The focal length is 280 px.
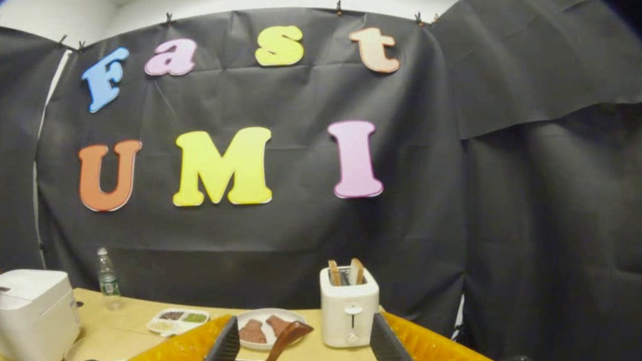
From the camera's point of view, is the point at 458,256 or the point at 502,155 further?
the point at 458,256

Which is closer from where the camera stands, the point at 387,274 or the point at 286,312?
the point at 286,312

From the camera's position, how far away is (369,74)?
0.986 metres

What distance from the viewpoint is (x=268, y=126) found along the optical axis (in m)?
0.926

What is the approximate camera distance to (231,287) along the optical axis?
80.1 centimetres

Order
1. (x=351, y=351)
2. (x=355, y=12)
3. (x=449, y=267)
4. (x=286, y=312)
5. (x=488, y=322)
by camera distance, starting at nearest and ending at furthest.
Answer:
(x=351, y=351) < (x=286, y=312) < (x=488, y=322) < (x=449, y=267) < (x=355, y=12)

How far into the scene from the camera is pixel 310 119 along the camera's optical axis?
36.97 inches

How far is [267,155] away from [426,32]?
40.15 inches

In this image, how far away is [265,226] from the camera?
85.5 centimetres

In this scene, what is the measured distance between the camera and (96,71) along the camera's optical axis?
2.756 feet

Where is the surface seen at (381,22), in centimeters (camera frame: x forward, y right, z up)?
(104.8, 29.4, 85.5)

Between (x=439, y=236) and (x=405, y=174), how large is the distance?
11.37 inches

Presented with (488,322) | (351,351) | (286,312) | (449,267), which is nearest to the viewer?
(351,351)

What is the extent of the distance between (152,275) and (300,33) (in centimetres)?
121.9

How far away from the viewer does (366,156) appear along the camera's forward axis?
0.920m

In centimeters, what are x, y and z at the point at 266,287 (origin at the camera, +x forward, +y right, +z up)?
(81.6, -17.9, -39.9)

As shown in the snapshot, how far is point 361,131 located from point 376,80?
270 millimetres

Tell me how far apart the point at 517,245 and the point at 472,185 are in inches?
12.60

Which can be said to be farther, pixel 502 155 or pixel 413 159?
pixel 413 159

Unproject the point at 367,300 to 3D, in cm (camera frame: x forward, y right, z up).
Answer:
(50.1, 10.0, -27.5)

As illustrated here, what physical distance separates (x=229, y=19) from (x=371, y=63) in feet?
2.152

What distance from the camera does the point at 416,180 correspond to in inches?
37.26

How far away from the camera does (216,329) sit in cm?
11.0
